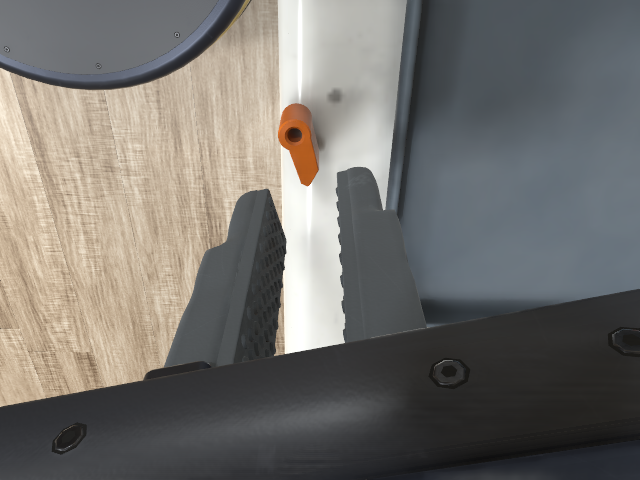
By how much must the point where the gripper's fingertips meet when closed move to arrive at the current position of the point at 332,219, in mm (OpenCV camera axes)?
(8, 2, 46)

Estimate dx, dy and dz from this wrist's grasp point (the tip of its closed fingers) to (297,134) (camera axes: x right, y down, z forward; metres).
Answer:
(-0.005, -0.026, 0.017)

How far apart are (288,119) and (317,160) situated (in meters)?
0.018

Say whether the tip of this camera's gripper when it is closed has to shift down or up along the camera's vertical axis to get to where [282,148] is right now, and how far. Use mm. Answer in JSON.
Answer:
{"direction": "up", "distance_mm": 26}

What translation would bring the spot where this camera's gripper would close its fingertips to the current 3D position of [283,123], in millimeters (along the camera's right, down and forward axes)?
(-9, -28, 7)

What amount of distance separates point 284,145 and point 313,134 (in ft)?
0.047

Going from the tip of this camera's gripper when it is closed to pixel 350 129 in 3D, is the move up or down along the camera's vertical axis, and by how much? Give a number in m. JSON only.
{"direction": "up", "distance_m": 0.030}

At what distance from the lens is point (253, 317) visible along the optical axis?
10.7 cm

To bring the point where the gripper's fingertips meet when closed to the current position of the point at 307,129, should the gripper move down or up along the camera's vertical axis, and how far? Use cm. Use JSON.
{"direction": "up", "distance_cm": 2.6}

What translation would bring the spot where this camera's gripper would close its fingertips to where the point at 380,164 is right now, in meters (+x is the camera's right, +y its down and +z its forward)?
(0.026, -0.018, 0.033)

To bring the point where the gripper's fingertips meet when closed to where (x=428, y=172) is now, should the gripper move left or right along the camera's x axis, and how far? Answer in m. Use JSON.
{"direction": "right", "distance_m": 0.043}

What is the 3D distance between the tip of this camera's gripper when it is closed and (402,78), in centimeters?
5.1

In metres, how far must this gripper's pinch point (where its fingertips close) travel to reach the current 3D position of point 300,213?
0.047

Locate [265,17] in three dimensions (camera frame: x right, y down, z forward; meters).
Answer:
(-0.102, -0.418, 0.948)

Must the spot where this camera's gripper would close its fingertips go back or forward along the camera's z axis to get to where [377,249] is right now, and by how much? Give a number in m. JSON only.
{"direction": "back", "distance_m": 0.047}

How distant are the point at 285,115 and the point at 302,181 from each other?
0.023 m

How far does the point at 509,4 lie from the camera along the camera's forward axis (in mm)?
156

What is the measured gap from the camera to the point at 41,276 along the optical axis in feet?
4.161

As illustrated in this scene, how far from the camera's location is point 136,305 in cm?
131.8

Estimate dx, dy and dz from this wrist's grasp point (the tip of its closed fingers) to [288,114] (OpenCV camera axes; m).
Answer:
(-0.008, -0.032, 0.012)
